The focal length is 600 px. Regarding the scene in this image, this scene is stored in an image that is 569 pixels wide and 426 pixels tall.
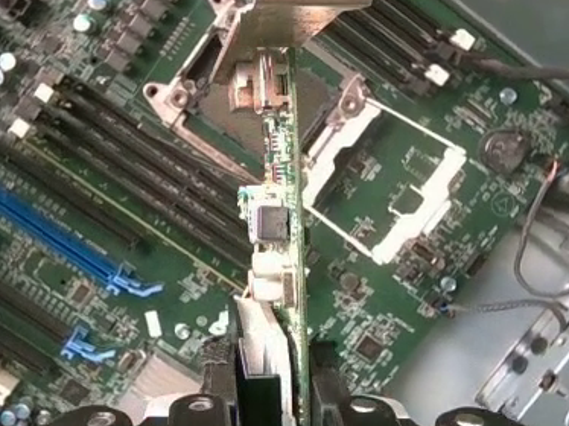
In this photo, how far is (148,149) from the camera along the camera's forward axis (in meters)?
0.294

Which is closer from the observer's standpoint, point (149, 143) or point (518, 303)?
point (518, 303)

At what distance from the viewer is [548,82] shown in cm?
30.9

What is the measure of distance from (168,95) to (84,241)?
0.086 meters

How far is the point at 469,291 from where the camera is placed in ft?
1.084

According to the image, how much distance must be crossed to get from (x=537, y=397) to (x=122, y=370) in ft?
0.646

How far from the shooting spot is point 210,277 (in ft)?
1.015

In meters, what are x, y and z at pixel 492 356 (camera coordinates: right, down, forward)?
(0.117, 0.081, 0.352)

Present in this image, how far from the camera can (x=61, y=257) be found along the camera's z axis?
11.79 inches

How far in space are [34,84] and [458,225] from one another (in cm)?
22.7

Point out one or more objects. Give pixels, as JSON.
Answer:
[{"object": "gpu", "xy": [277, 228]}]

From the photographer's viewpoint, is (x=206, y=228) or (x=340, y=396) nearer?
(x=340, y=396)

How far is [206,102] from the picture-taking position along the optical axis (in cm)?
29.2

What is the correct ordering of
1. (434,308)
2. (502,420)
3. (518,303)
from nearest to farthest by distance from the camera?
(502,420) → (518,303) → (434,308)

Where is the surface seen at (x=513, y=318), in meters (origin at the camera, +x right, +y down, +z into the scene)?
(0.128, 0.059, 0.349)

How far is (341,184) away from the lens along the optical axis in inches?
12.16

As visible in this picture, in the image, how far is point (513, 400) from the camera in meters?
0.259

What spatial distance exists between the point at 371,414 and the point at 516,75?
0.658ft
